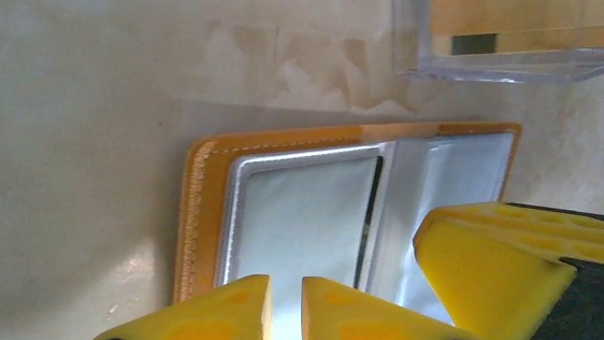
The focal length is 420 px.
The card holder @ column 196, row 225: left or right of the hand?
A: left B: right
A: left
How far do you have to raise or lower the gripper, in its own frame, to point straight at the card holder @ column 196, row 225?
Up by 0.4 in
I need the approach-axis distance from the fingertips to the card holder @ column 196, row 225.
0.5 in
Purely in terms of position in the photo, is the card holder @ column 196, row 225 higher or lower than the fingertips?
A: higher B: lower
A: higher
